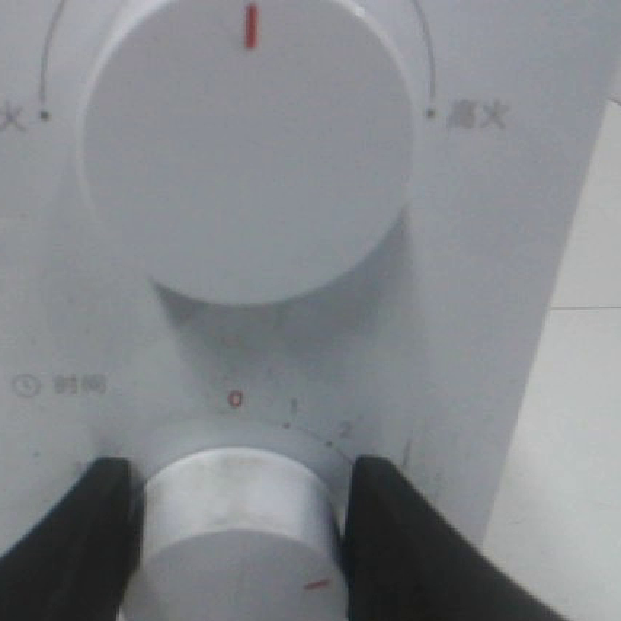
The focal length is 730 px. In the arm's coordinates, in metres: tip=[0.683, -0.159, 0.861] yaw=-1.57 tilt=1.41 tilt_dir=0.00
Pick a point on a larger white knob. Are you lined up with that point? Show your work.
Larger white knob: pixel (246, 144)
Where the gripper would land if lowered vertically: (240, 512)
Error right in the picture ≈ -0.001 m
Error up in the picture ≈ -0.013 m (as if seen from straight overhead; perspective puts the point's pixel above the landing spot)
Picture right, in the arm's axes = (cos(yaw), sin(yaw)) = (cos(-1.57), sin(-1.57)) = (0.001, -1.000)
Picture up, in the arm's axes = (-sin(yaw), cos(yaw)) = (1.000, 0.001)
Move = error right · picture right + error up · picture up = -0.001 · (0.001, -1.000) + (-0.013) · (1.000, 0.001) = (-0.013, 0.001) m
New position = tip + move = (0.683, -0.159) + (-0.013, 0.001) = (0.670, -0.158) m
Length of the move = √((-0.013)² + 0.001²) = 0.013 m
Lined up (within 0.02 m)? 0.013 < 0.02, so yes
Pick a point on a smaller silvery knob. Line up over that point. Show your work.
Smaller silvery knob: pixel (236, 573)
Where the gripper would land if lowered vertically: (240, 512)
Error right in the picture ≈ -0.001 m
Error up in the picture ≈ -0.012 m
Picture right, in the arm's axes = (cos(yaw), sin(yaw)) = (cos(-1.57), sin(-1.57)) = (0.001, -1.000)
Picture up, in the arm's axes = (-sin(yaw), cos(yaw)) = (1.000, 0.001)
Move = error right · picture right + error up · picture up = -0.001 · (0.001, -1.000) + (-0.012) · (1.000, 0.001) = (-0.012, 0.001) m
New position = tip + move = (0.683, -0.159) + (-0.012, 0.001) = (0.671, -0.158) m
Length of the move = √((-0.012)² + 0.001²) = 0.012 m
Lined up before moving (within 0.02 m)? 0.012 < 0.02, so yes
